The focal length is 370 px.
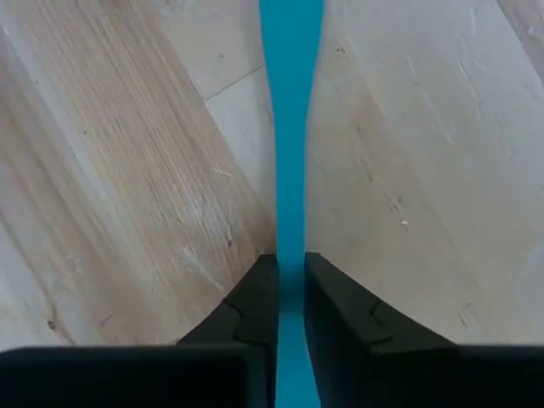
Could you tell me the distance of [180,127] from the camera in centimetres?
11.2

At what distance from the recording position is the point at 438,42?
0.107 meters

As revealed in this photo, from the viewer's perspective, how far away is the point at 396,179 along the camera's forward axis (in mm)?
110

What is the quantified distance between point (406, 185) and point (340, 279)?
0.131 feet

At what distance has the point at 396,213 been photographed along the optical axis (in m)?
0.110

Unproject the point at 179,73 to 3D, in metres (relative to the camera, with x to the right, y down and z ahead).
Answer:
(-0.028, -0.040, 0.111)

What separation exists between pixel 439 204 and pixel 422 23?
0.173 ft

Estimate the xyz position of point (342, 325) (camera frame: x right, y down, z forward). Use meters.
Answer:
(0.013, 0.022, 0.067)

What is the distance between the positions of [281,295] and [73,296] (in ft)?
0.222

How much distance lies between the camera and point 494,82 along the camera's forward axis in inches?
4.22

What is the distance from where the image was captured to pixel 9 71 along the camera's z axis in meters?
0.113

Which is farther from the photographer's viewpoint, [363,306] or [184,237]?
[184,237]

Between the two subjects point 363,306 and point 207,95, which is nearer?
point 363,306

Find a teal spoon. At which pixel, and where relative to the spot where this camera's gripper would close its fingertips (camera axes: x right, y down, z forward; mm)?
[290, 136], offset (-1, -40, -1)

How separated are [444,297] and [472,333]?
0.045 feet

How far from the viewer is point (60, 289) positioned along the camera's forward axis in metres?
0.116

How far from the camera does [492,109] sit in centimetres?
10.8
